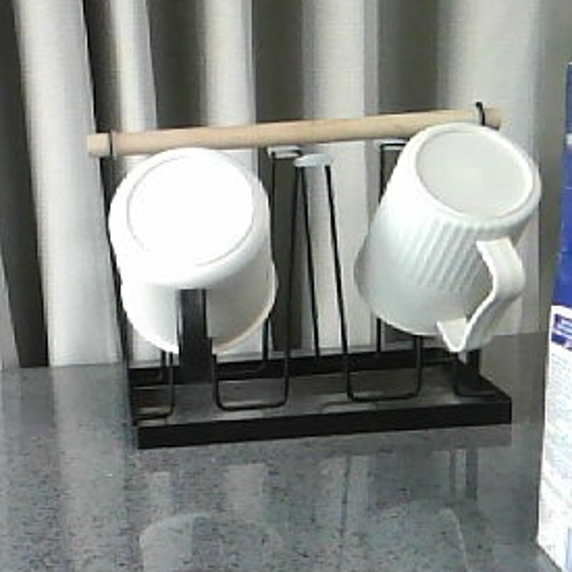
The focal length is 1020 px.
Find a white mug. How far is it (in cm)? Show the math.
Location: (439, 269)
Opposite edges: (414, 334), (498, 133)
Apparent size = √((498 − 414)² + (334 − 133)²) = 218 px
True size ≈ 11.9 cm
Distance from the camera = focal length × true size / apparent size = 1020 × 11.9 / 218 = 55.7 cm
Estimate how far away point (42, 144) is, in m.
0.735
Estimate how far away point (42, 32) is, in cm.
70.8
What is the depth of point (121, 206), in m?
0.543
